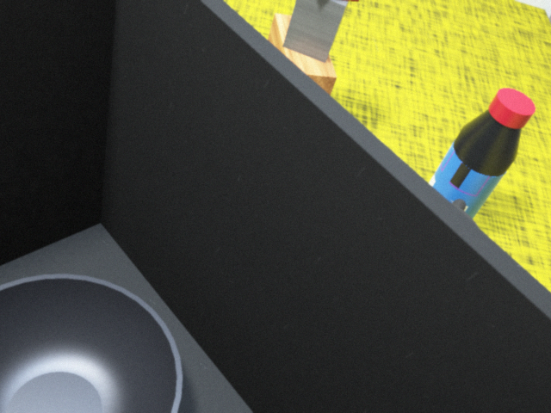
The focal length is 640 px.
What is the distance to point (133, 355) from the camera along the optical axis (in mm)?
375

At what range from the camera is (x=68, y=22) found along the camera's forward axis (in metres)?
0.317

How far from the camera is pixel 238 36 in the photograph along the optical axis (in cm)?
26.5

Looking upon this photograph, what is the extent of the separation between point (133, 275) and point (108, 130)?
0.103 meters

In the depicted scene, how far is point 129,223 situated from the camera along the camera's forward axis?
0.418 metres

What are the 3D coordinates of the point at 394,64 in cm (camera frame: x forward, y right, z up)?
(69.7, 13.2, 15.6)

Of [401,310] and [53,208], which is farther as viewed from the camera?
[53,208]

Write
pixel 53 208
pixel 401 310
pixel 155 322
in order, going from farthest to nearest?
pixel 53 208 > pixel 155 322 > pixel 401 310

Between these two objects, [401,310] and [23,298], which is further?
[23,298]

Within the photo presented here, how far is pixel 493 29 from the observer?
813 mm

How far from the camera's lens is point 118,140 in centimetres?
38.5

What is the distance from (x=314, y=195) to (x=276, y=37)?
265mm

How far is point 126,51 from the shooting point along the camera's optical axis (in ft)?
1.111

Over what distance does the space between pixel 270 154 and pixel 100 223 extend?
21.7cm

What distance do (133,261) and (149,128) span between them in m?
0.121

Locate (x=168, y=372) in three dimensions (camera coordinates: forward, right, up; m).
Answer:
(0.355, -0.059, -0.092)

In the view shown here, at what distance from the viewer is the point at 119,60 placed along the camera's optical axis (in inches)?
13.69
